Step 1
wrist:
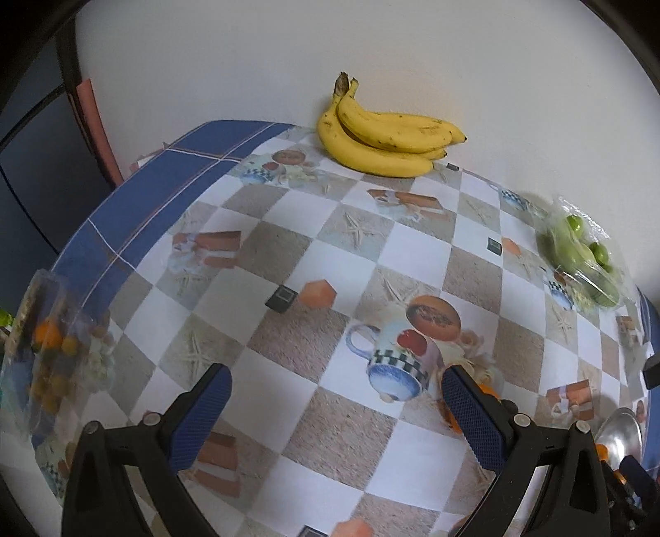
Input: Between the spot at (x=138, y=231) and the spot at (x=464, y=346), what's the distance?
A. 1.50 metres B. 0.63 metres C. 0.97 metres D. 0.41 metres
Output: D. 0.41 metres
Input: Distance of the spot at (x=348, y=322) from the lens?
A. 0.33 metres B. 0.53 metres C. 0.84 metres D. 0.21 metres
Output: D. 0.21 metres
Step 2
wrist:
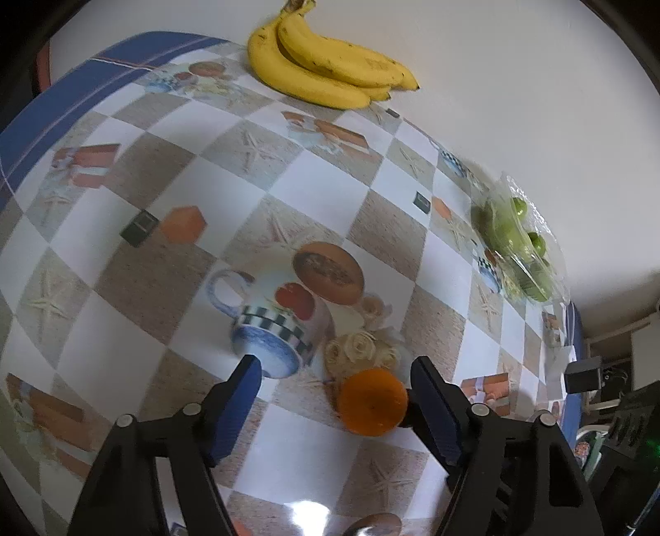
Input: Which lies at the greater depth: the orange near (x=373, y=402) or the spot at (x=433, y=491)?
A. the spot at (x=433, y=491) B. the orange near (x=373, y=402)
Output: A. the spot at (x=433, y=491)
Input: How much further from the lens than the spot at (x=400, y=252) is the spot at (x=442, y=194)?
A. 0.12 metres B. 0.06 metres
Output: B. 0.06 metres
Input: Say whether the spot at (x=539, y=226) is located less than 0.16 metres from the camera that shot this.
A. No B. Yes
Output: A. No
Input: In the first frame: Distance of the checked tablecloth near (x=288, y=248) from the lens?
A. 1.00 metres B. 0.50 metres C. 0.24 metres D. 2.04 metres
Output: C. 0.24 metres
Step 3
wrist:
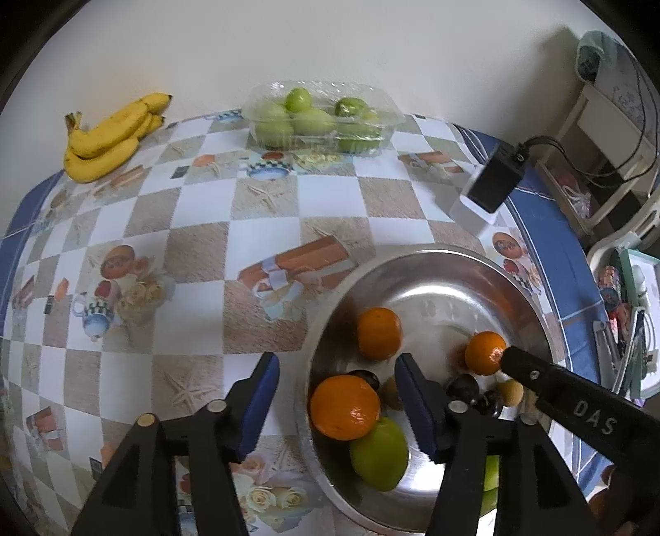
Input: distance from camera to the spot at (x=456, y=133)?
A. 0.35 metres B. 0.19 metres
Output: A. 0.35 metres
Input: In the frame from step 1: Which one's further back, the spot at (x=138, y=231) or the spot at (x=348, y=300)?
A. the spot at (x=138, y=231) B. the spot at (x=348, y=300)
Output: A. the spot at (x=138, y=231)
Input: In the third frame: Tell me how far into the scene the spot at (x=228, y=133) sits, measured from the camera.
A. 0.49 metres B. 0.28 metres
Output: B. 0.28 metres
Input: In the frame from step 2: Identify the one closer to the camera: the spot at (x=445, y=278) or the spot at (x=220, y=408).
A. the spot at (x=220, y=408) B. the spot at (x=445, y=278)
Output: A. the spot at (x=220, y=408)
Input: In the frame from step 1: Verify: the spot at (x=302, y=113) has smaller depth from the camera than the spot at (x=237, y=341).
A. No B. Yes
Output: A. No
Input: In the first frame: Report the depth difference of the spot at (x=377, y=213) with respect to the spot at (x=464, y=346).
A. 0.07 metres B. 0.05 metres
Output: A. 0.07 metres
